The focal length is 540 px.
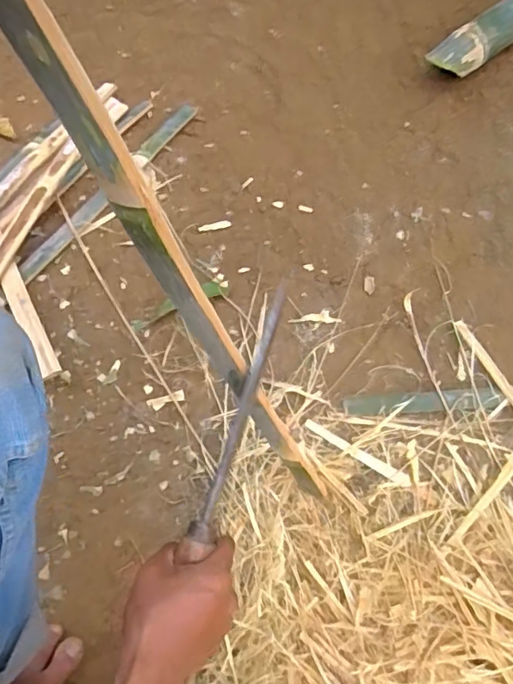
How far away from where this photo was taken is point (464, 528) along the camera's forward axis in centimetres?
62.3

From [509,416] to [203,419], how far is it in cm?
40.7

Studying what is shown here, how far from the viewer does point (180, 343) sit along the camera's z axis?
2.523 ft

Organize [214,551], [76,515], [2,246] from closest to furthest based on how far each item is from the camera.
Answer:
1. [214,551]
2. [76,515]
3. [2,246]

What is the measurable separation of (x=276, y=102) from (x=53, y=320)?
592 mm

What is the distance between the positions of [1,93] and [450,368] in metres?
1.010

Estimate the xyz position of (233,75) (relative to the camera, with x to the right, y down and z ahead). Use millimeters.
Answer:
(-45, -523, 1078)

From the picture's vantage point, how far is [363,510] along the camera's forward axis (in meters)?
0.652

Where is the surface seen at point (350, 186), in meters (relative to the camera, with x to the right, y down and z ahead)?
(0.159, -0.262, 0.919)

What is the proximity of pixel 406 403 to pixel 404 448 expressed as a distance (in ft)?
0.202

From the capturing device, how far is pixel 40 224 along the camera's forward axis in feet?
2.976

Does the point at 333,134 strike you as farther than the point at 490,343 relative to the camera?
Yes

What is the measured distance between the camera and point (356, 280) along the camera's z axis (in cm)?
82.5

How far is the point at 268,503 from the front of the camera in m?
0.653

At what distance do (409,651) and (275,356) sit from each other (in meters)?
0.399

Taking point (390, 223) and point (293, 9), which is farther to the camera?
point (293, 9)

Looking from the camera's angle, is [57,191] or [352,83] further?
[352,83]

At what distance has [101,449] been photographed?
71.7cm

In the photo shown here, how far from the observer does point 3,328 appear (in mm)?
350

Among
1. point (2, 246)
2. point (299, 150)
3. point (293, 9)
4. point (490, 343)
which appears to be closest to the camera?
point (490, 343)

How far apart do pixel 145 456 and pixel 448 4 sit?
1.097 metres

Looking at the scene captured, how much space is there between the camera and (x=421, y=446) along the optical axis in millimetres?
691

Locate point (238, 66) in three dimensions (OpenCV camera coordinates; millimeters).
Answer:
(-35, -546, 1091)
